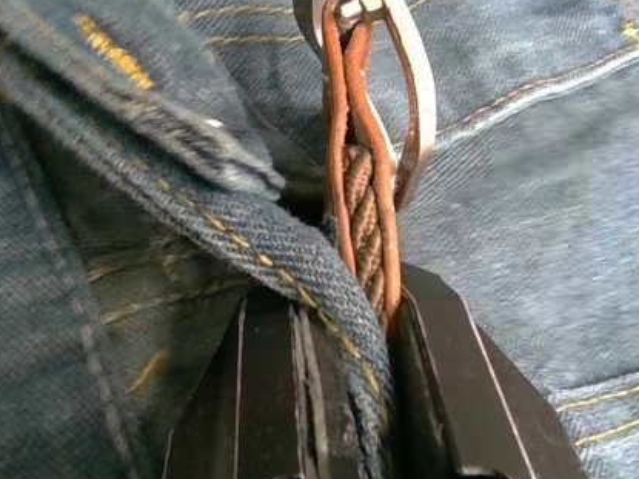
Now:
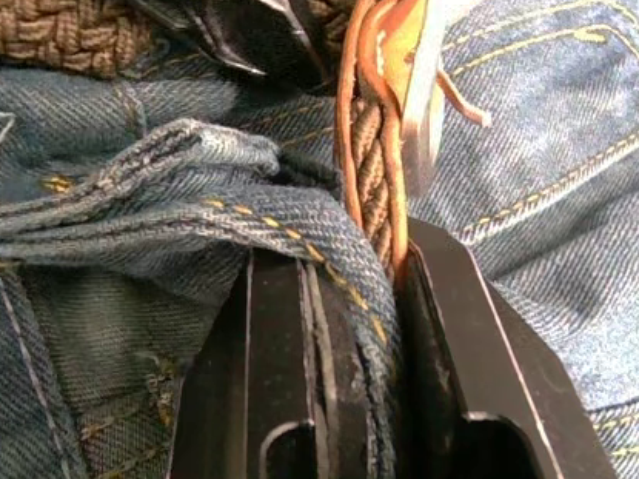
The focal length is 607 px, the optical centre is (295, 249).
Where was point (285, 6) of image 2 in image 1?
moved
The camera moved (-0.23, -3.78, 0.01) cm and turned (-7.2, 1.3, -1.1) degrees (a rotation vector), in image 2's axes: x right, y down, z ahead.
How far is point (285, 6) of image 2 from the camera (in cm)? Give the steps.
Match in image 1: it moved, so can't triangulate
Estimated depth: about 8.8 cm
